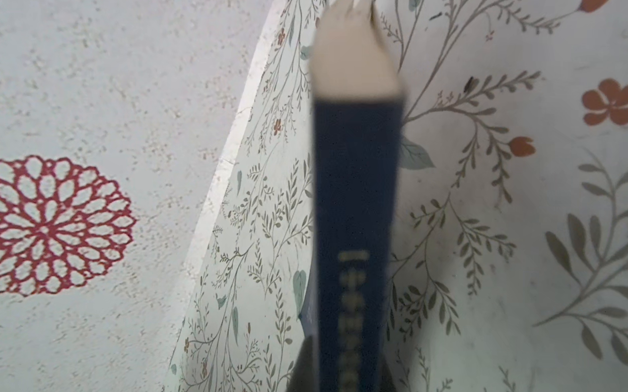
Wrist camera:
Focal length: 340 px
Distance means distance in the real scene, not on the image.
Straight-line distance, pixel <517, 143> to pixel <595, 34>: 4.5 centimeters.
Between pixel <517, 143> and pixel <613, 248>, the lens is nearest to pixel <613, 248>.
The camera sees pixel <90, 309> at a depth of 48.1 centimeters.
